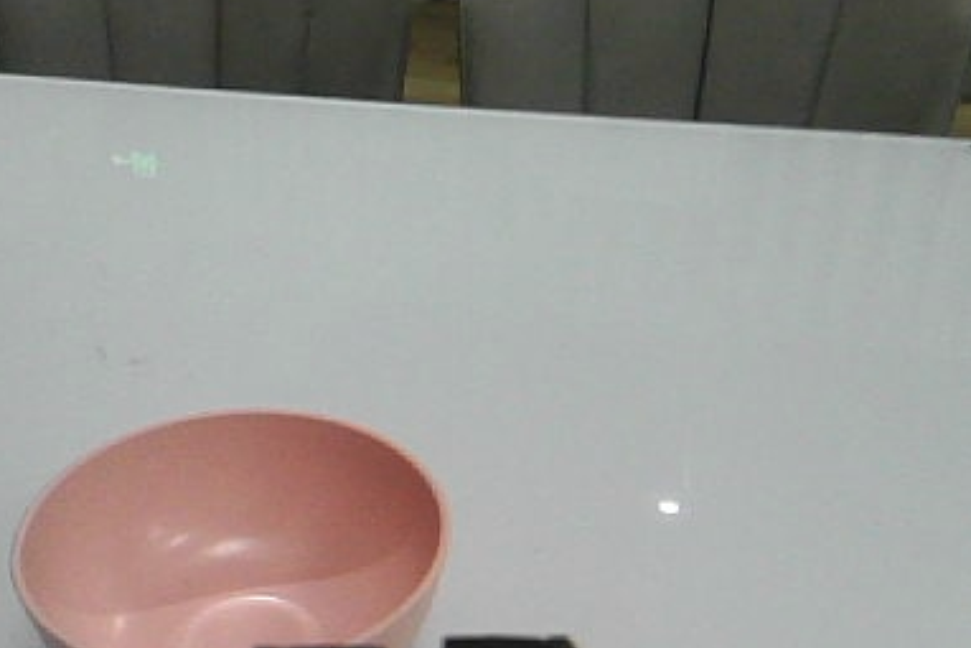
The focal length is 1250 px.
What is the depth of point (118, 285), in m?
0.660
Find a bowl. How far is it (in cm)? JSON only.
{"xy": [232, 550], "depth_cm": 44.3}
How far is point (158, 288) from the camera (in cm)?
65.7
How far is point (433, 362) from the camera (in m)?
0.591
